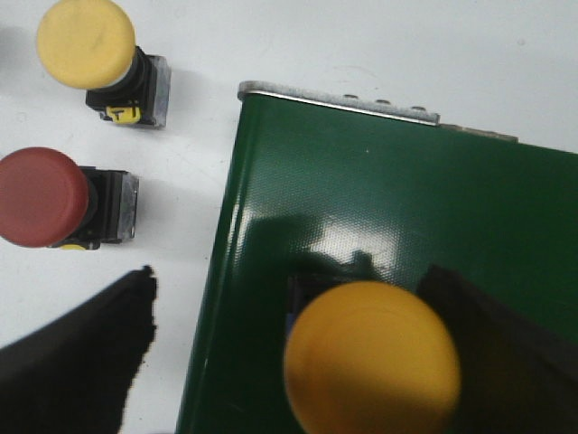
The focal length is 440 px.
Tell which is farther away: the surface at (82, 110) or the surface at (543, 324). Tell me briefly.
The surface at (82, 110).
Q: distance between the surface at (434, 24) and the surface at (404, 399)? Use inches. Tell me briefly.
8.8 inches or so.
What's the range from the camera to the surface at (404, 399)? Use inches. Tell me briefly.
Close to 3.5 inches.
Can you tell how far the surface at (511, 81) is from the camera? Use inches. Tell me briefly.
Around 9.9 inches.
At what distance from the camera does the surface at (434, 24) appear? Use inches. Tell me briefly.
Roughly 10.0 inches.
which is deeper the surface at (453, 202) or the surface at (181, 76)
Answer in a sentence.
I'd go with the surface at (181, 76).
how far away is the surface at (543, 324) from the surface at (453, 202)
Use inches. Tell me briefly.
About 2.2 inches, straight-line.
